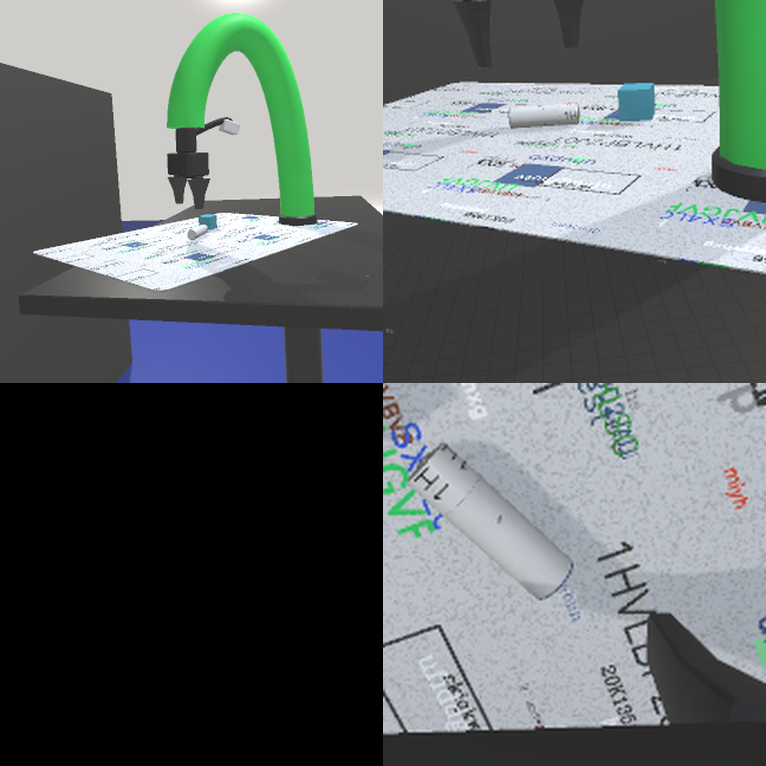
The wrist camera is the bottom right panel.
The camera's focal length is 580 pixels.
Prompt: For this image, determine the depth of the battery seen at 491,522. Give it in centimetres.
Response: 21.0 centimetres.

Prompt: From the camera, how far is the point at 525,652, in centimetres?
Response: The point at 525,652 sits about 26.0 centimetres away.

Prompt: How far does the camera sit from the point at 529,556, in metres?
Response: Around 0.217 metres.

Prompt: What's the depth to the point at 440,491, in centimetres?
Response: That's 20.2 centimetres.

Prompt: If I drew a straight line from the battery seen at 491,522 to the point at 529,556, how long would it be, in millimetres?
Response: Straight line: 20 millimetres.

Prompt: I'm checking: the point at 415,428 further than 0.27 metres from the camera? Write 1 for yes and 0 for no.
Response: 0

